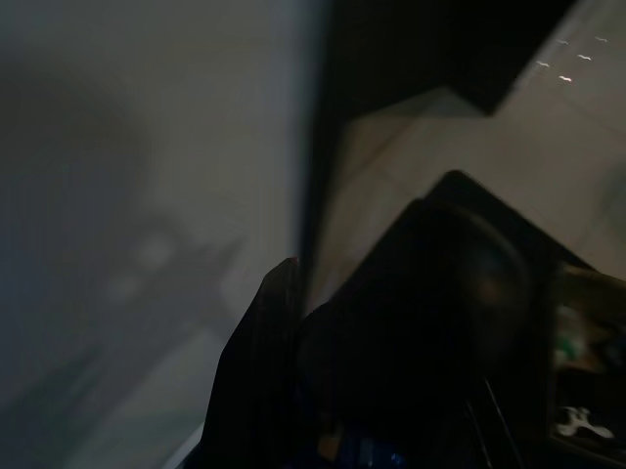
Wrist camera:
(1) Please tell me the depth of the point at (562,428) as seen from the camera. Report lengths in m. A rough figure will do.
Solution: 0.65m
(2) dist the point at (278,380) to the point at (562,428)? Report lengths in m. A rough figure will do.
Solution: 0.78m
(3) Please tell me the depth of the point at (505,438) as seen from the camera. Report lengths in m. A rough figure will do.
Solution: 0.07m
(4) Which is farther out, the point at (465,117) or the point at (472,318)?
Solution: the point at (465,117)
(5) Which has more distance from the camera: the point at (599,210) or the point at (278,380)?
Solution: the point at (599,210)
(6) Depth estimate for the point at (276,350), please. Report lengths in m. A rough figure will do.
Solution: 0.07m
